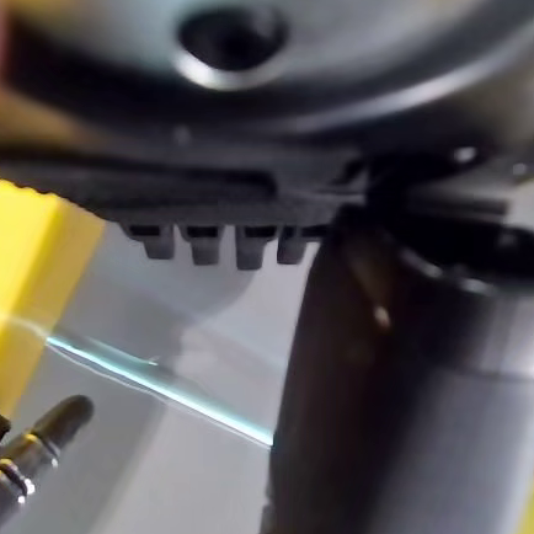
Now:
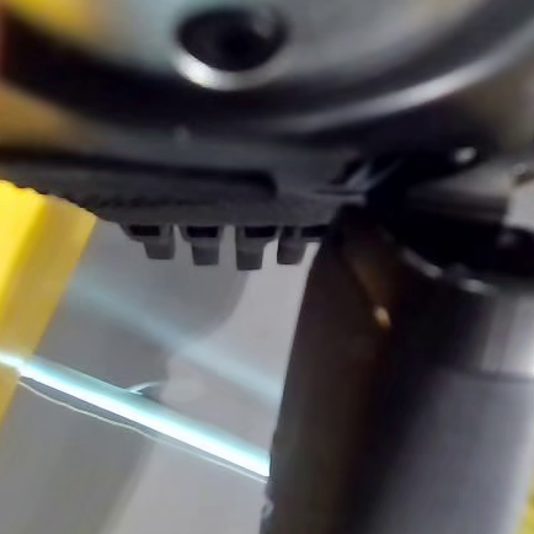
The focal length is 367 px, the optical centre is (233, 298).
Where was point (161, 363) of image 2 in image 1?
[176, 338]
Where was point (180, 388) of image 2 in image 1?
[193, 360]
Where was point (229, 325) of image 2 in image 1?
[243, 301]
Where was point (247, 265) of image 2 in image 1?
on the gripper
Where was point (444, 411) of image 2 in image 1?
on the gripper
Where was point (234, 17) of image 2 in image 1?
on the gripper
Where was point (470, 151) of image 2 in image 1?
on the gripper
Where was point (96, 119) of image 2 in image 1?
on the gripper
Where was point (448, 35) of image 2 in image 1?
on the gripper
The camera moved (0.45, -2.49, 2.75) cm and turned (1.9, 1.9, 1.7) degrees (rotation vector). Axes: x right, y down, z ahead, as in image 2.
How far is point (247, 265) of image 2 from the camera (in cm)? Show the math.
Match in image 1: it moves with the camera, so can't triangulate
Estimated depth: about 12.8 cm
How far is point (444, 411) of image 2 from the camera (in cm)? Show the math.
Match in image 1: it moves with the camera, so can't triangulate
Estimated depth: about 4.4 cm
